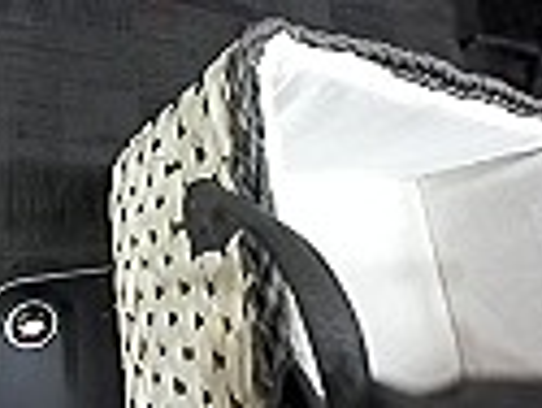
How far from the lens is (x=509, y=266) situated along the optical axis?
1.409 ft

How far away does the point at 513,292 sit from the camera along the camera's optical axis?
1.401 feet

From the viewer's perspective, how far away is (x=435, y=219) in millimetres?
483

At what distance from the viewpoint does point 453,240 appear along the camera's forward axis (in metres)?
0.471

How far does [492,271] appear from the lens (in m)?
0.441

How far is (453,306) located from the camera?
47.1 centimetres

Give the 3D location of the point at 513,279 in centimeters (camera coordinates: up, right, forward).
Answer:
(-8.0, 25.3, 42.7)

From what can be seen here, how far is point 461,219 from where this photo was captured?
462 mm

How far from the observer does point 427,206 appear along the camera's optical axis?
489 millimetres

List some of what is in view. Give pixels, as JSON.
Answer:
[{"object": "black loop handle", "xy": [318, 284]}, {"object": "basket", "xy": [192, 292]}]

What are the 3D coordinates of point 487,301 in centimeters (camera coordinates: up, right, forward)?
(-10.8, 23.8, 44.5)
